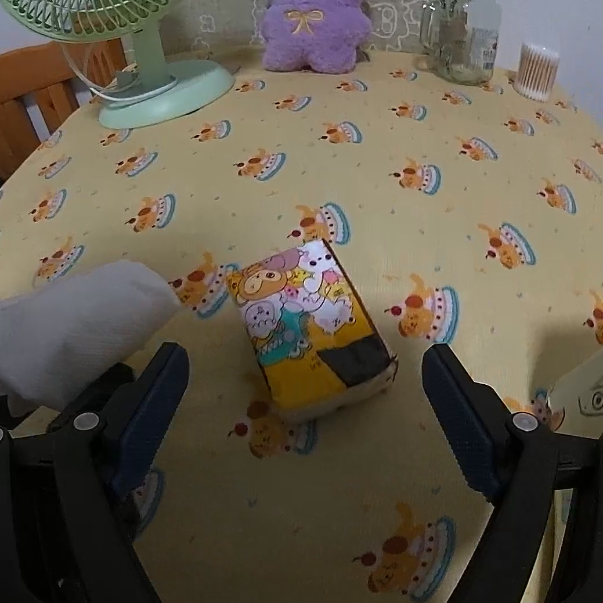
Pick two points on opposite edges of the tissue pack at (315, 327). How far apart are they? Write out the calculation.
Actual span ≈ 4.7 cm
Edge pixels: (254, 352), (364, 308)
Span in pixels = √((364 − 254)² + (352 − 308)²) = 118 px
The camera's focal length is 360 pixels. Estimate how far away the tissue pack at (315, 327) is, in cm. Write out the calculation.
Depth = focal length × actual span / span in pixels = 360 × 4.7 / 118 = 14.3 cm
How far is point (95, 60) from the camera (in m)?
0.47
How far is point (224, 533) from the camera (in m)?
0.10
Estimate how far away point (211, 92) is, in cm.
36.2
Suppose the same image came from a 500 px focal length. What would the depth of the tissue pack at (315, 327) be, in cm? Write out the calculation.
Depth = focal length × actual span / span in pixels = 500 × 4.7 / 118 = 19.9 cm
